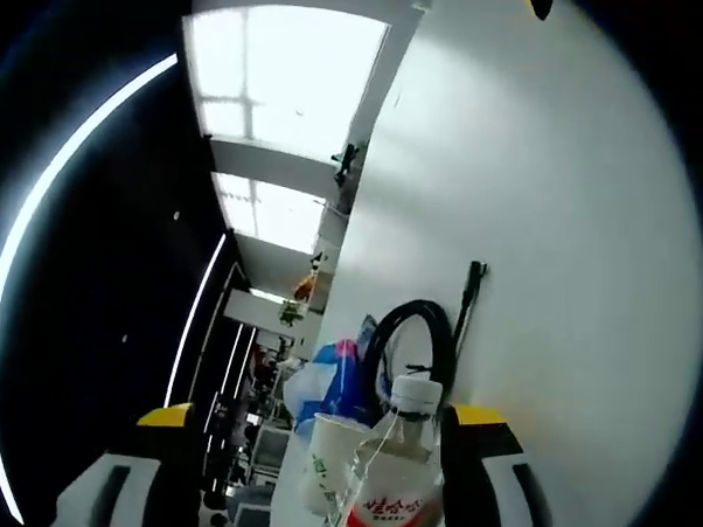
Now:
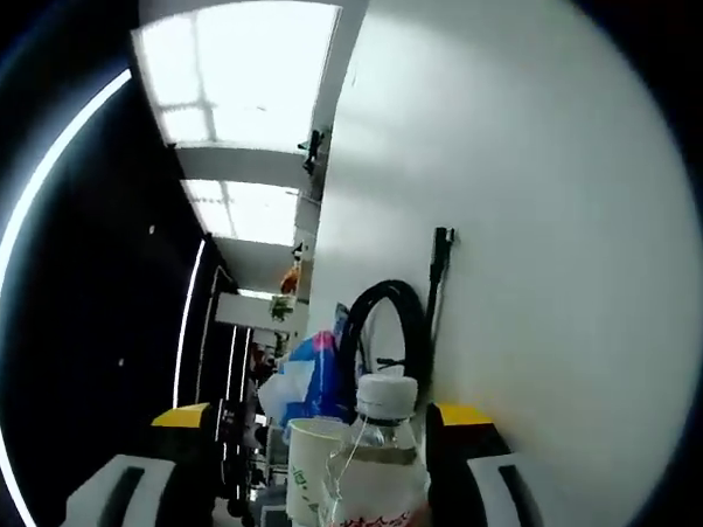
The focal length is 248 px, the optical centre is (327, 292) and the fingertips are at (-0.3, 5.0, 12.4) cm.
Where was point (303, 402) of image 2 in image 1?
[322, 401]
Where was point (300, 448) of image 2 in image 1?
[325, 437]
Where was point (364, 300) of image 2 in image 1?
[394, 316]
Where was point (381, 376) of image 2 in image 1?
[413, 377]
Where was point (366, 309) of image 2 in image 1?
[393, 324]
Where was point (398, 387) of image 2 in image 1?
[428, 387]
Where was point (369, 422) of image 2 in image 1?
[400, 415]
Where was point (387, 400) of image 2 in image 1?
[419, 396]
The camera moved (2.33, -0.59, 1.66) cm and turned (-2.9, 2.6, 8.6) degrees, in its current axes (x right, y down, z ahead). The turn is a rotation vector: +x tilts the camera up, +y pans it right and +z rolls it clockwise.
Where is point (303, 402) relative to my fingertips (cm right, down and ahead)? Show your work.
Same point in image 1: (322, 401)
Lens distortion: too large to triangulate
Estimated depth ≈ 26.5 cm
Right of the camera ≈ -2.8 cm
Down from the camera ≈ 12.7 cm
From the fingertips = (right, down, depth) - fingertips = (-2.8, 12.7, 26.5) - (-0.3, 5.0, 12.4) = (-2.5, 7.7, 14.1) cm
Between the fingers? no
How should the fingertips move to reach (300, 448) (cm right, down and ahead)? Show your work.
Same point in image 1: (325, 437)
Lens distortion: too large to triangulate
Estimated depth ≈ 16.0 cm
Right of the camera ≈ -2.0 cm
Down from the camera ≈ 11.8 cm
From the fingertips = (right, down, depth) - fingertips = (-2.0, 11.8, 16.0) - (-0.3, 5.0, 12.4) = (-1.7, 6.8, 3.6) cm
Between the fingers? no
